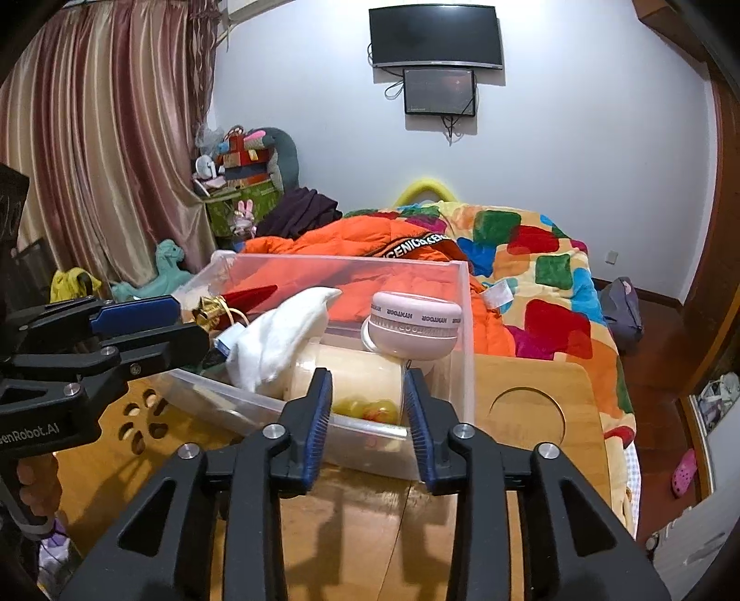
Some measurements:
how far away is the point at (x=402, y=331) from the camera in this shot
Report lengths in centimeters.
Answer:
That's 16.4 centimeters.
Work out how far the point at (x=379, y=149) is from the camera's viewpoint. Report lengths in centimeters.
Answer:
About 154.5 centimeters.
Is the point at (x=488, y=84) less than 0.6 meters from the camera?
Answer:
no
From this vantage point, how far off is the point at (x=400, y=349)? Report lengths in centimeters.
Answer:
The depth is 16.9 centimeters.
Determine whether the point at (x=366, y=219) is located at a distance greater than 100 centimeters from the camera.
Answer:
no
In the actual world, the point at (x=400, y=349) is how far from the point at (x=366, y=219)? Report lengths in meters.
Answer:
Approximately 0.297 meters.
